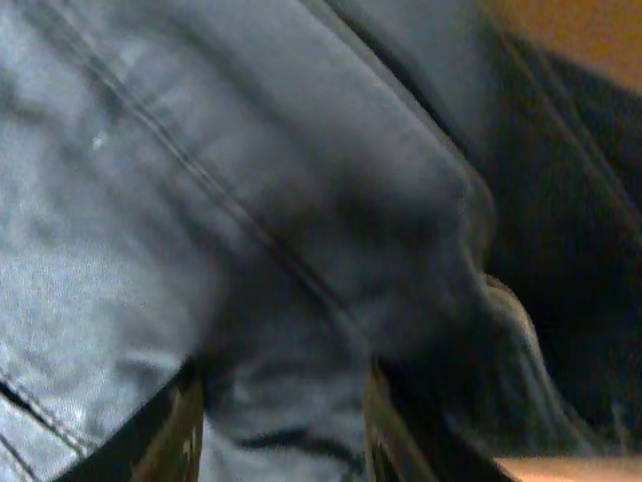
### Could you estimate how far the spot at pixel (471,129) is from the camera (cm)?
9.3 cm from the camera.

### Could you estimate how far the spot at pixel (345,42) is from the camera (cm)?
9.0 cm from the camera.

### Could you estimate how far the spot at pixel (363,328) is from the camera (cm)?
9.9 cm from the camera.

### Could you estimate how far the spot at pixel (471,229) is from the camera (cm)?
9.4 cm from the camera.

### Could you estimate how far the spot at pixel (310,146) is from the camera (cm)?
9.2 cm from the camera.

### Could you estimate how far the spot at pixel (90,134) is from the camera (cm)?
9.3 cm from the camera.

